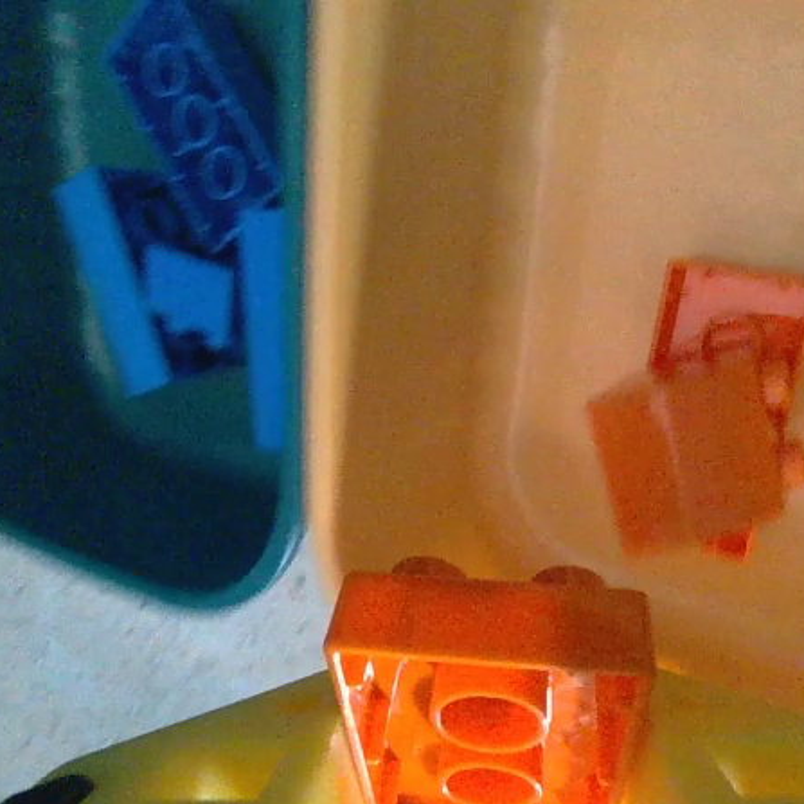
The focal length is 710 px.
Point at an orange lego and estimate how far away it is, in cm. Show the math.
Location: (497, 696)
Edge pixels: (342, 710), (646, 710)
Span in pixels = 646 − 342 = 304 px
Real span ≈ 3.1 cm
Depth = focal length × real span / span in pixels = 710 × 3.1 / 304 = 7.2 cm
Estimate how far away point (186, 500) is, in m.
0.225
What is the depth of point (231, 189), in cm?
18.6
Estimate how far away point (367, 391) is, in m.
0.144
